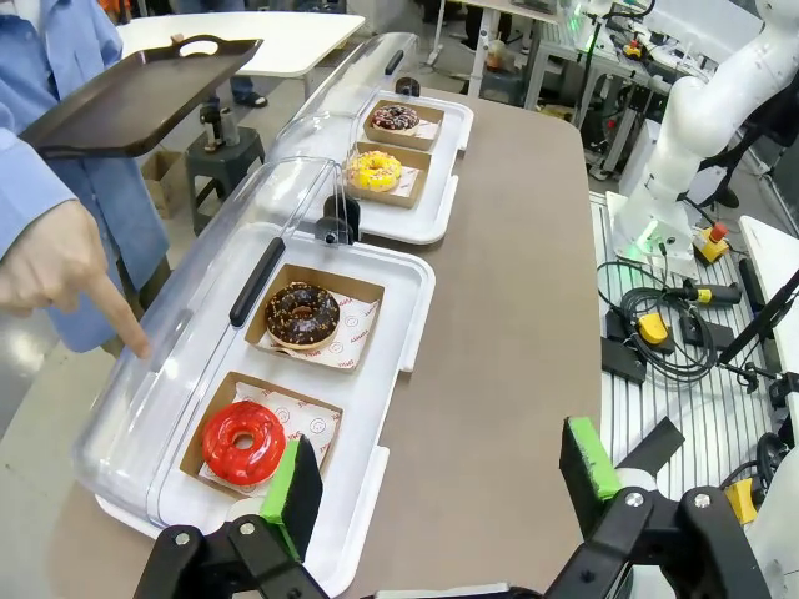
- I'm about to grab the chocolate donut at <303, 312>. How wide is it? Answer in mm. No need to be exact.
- Approximately 89 millimeters.
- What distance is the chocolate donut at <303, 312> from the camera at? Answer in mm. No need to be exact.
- Approximately 549 millimeters.
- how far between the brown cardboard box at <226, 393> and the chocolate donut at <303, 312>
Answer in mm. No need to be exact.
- Approximately 137 millimeters.
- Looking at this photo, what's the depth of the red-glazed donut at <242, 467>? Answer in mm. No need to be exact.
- Approximately 418 millimeters.
